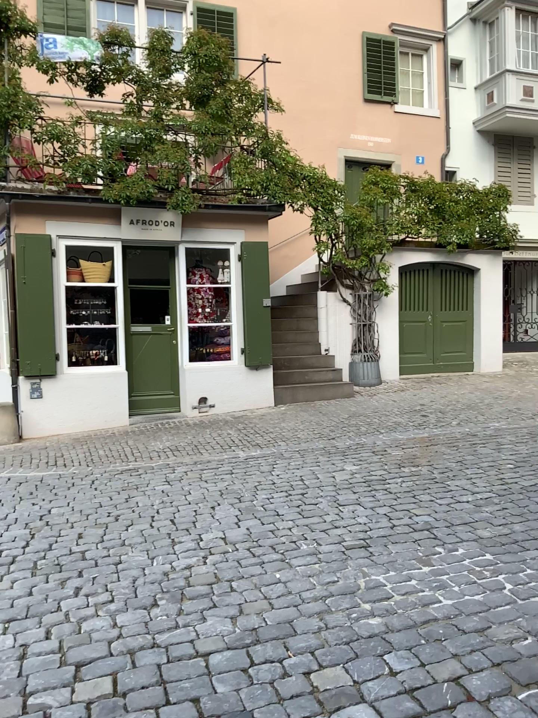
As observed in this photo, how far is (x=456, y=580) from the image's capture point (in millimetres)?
2975

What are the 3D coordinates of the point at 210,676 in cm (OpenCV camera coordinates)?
(-23, 123, 229)

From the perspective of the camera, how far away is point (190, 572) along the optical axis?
126 inches

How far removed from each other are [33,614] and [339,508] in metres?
2.08

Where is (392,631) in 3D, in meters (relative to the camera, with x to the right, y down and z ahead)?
(0.52, 1.17, 2.54)

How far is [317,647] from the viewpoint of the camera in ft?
7.99

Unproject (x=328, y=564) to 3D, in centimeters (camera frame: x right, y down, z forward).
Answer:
(31, 112, 323)

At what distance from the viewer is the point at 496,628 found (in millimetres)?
2529

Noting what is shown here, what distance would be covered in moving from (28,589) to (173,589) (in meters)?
0.77

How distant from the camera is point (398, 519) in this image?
3.88m

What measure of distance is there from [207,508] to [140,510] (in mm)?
479

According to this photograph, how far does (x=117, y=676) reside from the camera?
2320 millimetres

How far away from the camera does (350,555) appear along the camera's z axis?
10.9ft

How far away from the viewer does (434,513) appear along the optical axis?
3.96 meters

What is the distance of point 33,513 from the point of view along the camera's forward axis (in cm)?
425
